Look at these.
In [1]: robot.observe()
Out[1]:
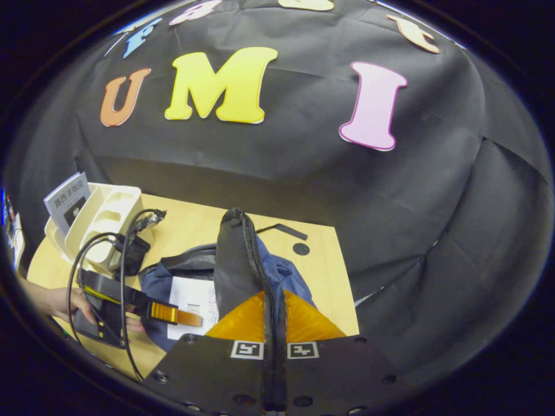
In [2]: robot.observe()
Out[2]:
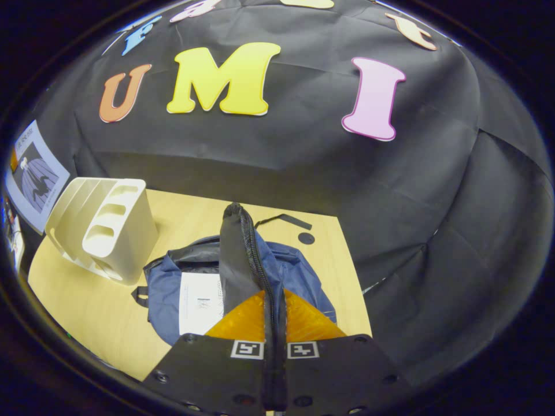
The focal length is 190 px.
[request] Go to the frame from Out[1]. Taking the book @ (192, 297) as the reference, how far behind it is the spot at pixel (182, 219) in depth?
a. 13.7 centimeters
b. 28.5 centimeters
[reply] b.
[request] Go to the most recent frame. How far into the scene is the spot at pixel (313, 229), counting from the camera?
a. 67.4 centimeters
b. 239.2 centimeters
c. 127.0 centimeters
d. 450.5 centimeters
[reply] a.
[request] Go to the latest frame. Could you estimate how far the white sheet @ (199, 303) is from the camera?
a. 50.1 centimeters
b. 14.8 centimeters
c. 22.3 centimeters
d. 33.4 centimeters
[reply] d.
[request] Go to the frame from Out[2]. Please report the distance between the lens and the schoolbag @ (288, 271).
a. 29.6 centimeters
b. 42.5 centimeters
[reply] b.
